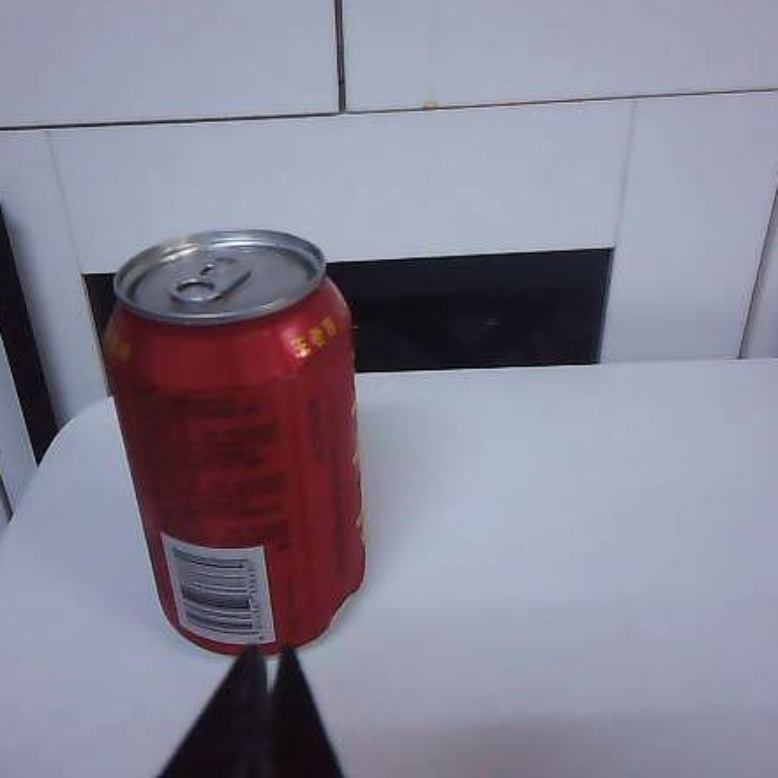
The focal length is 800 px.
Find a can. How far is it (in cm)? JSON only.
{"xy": [237, 434], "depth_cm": 19.2}
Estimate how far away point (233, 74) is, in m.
0.335
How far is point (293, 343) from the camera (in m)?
0.191
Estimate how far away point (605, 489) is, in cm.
28.6
